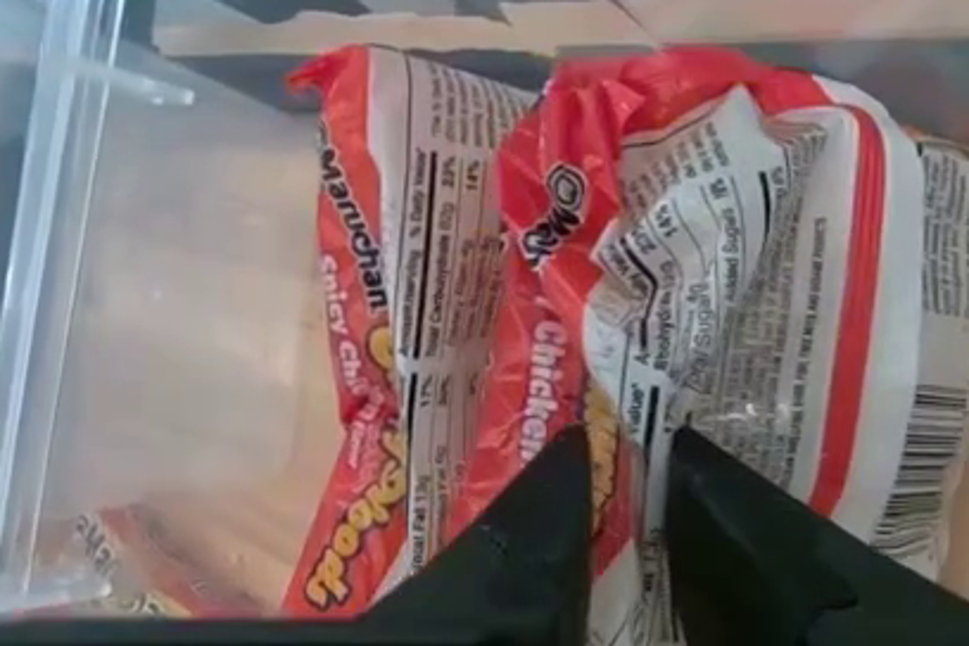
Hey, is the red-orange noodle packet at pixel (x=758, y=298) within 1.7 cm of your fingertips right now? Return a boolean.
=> False
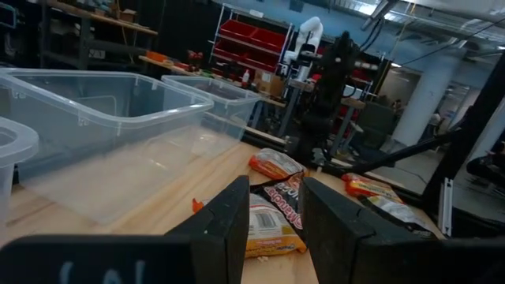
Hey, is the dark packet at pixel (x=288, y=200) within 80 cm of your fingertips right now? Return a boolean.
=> True
